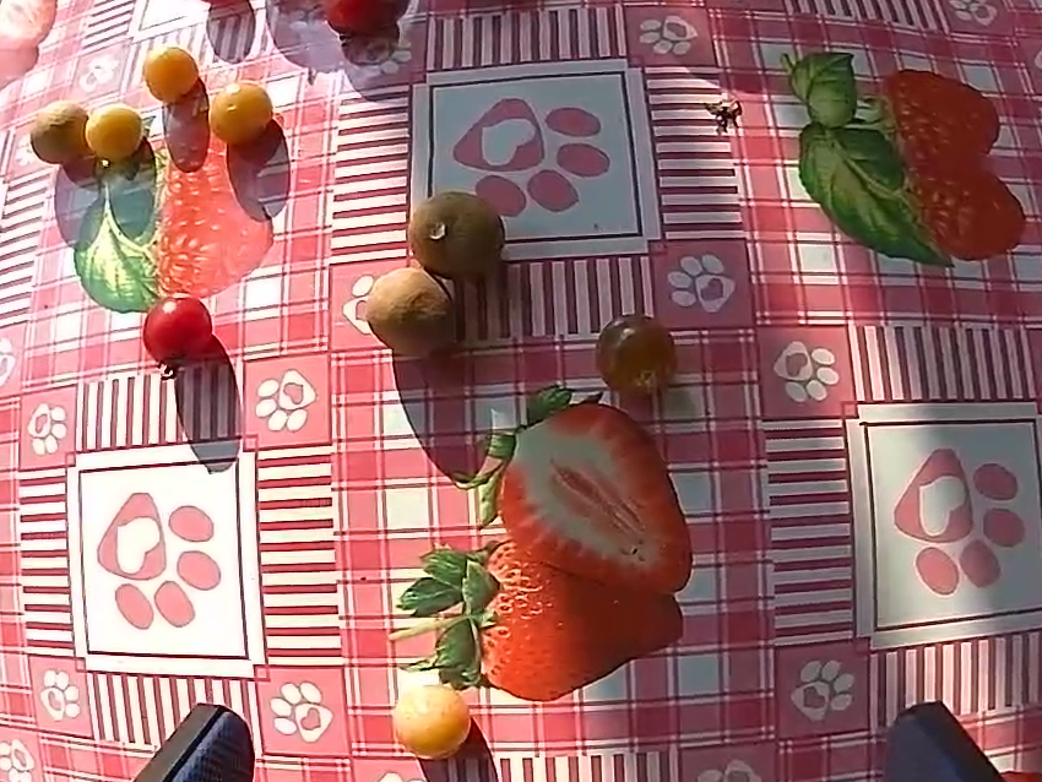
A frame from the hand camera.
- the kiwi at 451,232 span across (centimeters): 2.7
